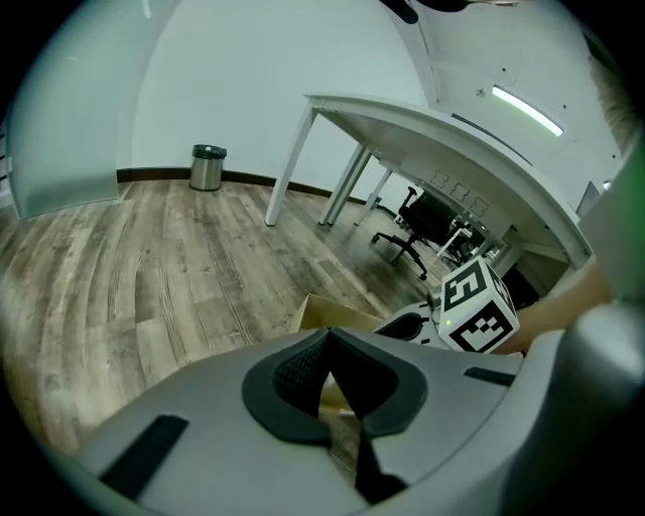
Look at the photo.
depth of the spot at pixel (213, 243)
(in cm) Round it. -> It's about 61 centimeters away.
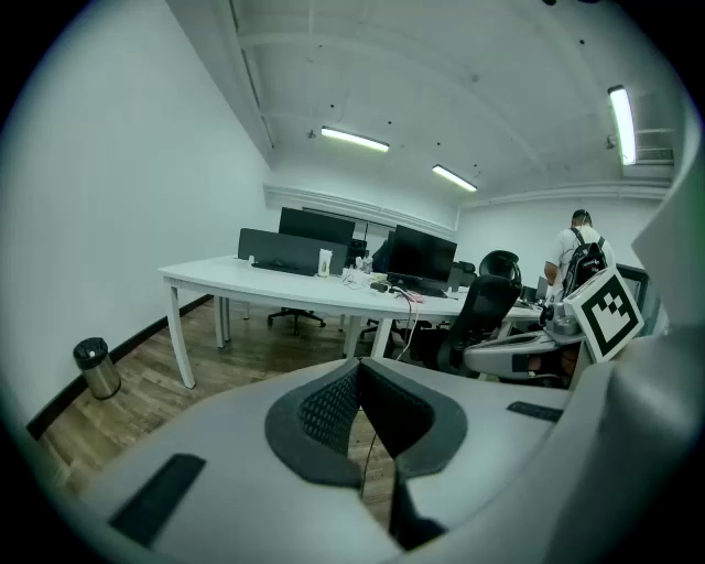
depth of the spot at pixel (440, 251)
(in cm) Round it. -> It's about 130 centimeters away.
